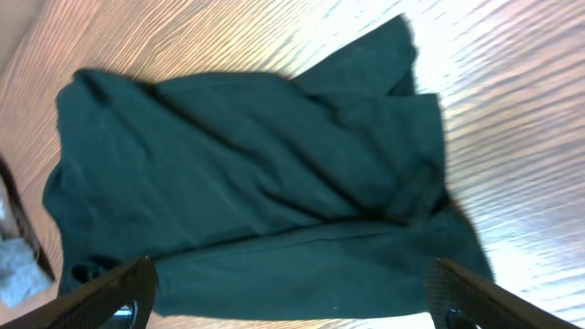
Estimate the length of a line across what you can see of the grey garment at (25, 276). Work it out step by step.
True size ≈ 10.1 cm
Edges: (25, 242), (25, 299)
Apparent size = 299 − 242 = 57 px
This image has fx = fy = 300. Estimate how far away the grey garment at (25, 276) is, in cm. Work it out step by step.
Depth = focal length × true size / apparent size = 300 × 10.1 / 57 = 53.2 cm
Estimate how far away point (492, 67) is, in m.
0.221
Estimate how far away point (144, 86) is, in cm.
35.5
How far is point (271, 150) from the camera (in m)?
0.304
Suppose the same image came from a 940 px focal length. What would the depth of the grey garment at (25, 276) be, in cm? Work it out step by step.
Depth = focal length × true size / apparent size = 940 × 10.1 / 57 = 166.6 cm
